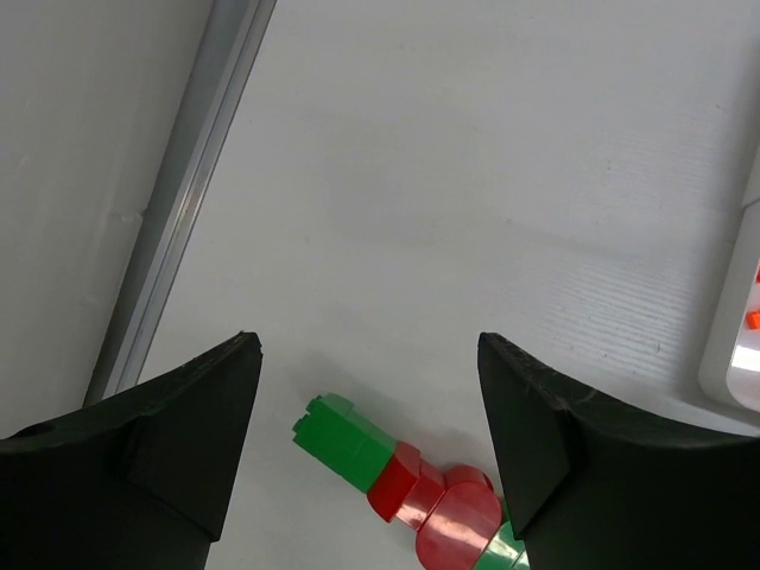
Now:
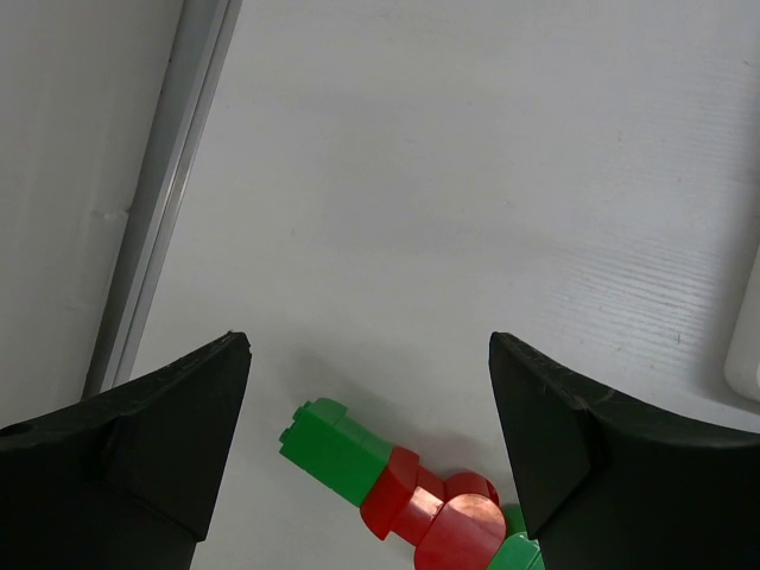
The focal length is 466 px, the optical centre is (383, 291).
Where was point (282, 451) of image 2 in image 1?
[295, 440]
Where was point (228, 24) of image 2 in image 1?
[252, 45]
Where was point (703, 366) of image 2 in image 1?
[680, 372]
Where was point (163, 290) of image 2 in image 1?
[179, 289]
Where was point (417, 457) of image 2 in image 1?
[418, 452]
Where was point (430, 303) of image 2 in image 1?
[434, 309]
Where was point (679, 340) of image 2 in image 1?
[659, 348]
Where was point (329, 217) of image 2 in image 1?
[341, 227]
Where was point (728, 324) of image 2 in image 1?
[702, 335]
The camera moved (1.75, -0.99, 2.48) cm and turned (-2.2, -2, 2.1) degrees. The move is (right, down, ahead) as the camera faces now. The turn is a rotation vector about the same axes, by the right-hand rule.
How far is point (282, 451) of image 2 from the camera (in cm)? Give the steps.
Match in image 1: (295, 440)
Lens distortion: small
With the camera's turn undone = (295, 440) rotated by (2.2, 2, -2.1) degrees = (318, 422)
Parallax in x = 318 - 282 = 36 px
Pixels from centre = 318 - 383 = -65 px
Depth = (focal length × move right - pixels from centre × move ahead) / parallax = (466 × 1.75 - (-65) × 2.48) / 36 = (815.5 - (-161.2)) / 36 = 976.7 / 36 = 27.1 cm
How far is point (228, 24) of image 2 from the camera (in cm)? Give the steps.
Match in image 1: (252, 45)
Lens distortion: small
With the camera's turn undone = (252, 45) rotated by (2.2, 2, -2.1) degrees = (258, 29)
Parallax in x = 258 - 228 = 30 px
Pixels from centre = 258 - 383 = -125 px
Depth = (focal length × move right - pixels from centre × move ahead) / parallax = (466 × 1.75 - (-125) × 2.48) / 30 = (815.5 - (-310)) / 30 = 1125.5 / 30 = 37.5 cm
